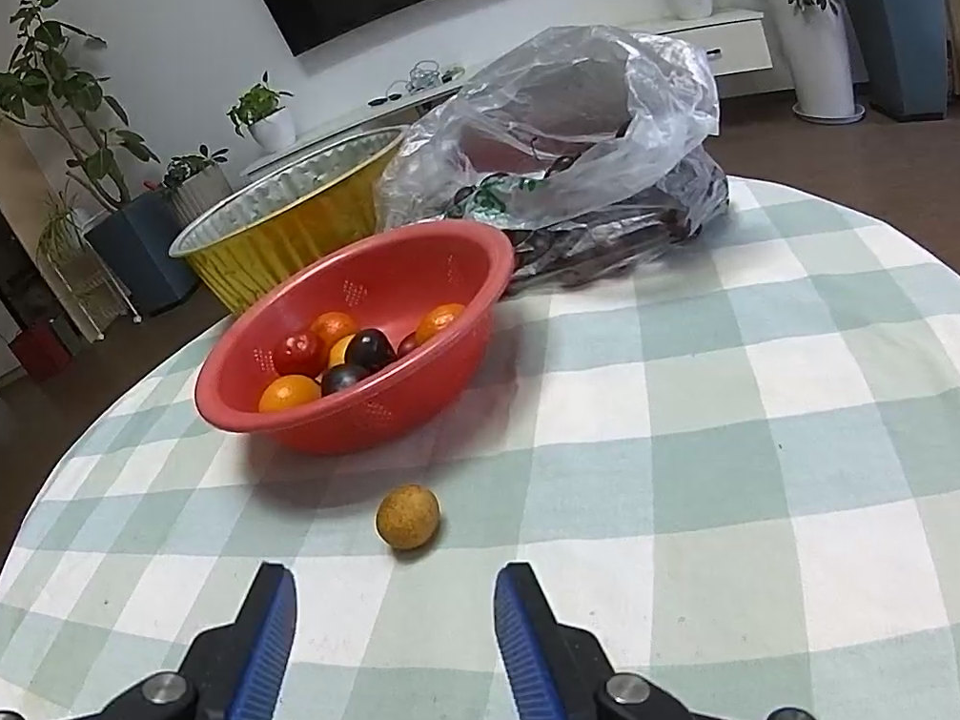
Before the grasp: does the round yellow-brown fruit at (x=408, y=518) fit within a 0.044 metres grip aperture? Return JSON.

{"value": true}

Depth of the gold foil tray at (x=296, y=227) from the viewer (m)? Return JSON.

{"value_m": 0.416}

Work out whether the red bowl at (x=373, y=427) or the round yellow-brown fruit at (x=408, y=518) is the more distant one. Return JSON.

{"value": "red bowl"}

